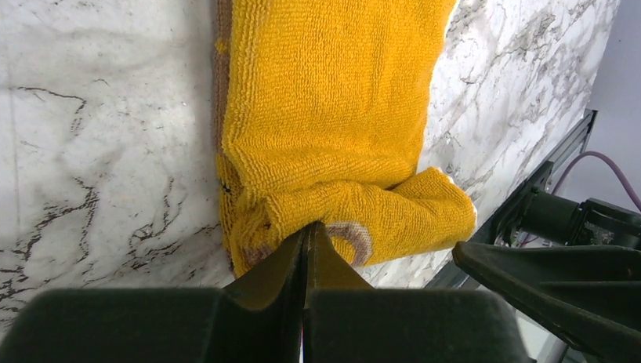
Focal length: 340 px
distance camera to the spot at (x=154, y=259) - 124mm
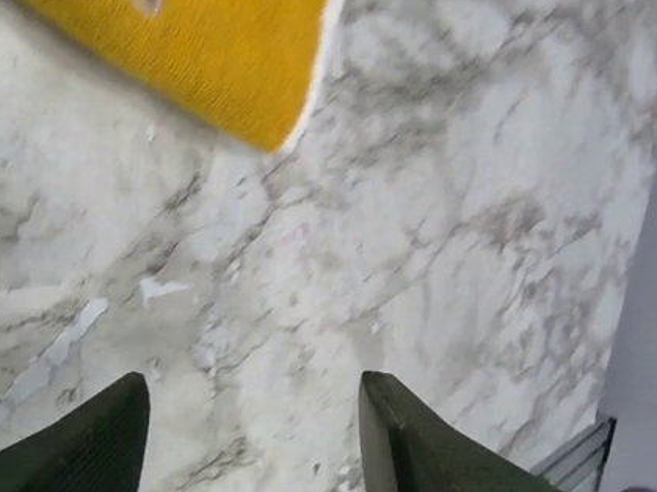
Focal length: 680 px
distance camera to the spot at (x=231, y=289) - 220mm
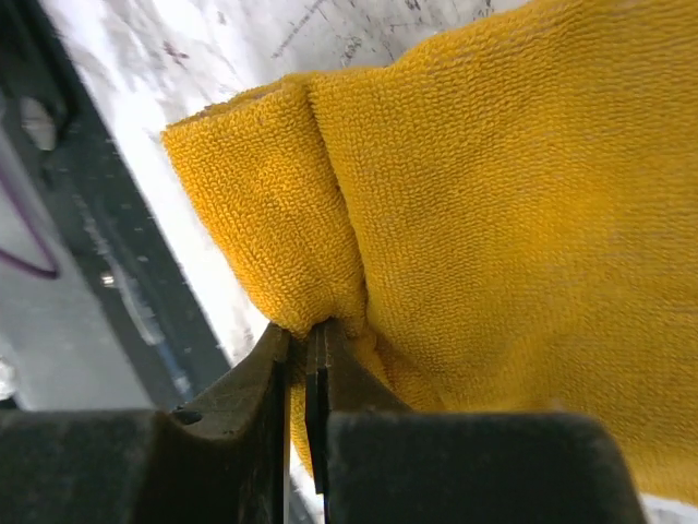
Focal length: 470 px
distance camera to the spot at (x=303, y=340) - 128mm
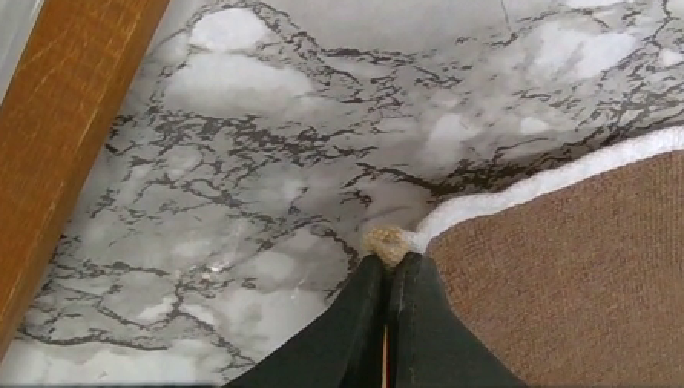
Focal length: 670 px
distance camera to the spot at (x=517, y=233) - 188mm
